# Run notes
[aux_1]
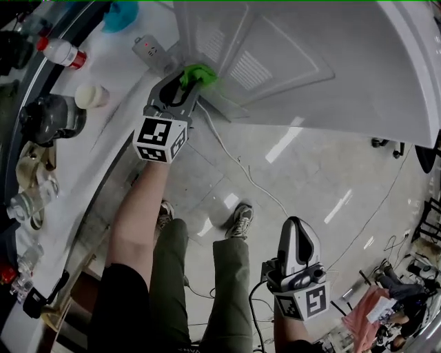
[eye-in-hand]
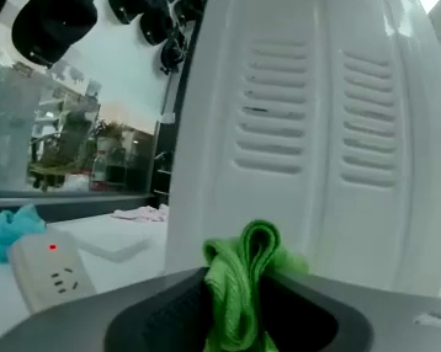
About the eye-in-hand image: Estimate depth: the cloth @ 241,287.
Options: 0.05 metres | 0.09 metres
0.09 metres

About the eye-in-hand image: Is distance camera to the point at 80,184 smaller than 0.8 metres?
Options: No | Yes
Yes

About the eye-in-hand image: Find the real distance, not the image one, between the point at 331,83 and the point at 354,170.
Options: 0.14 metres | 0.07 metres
0.07 metres

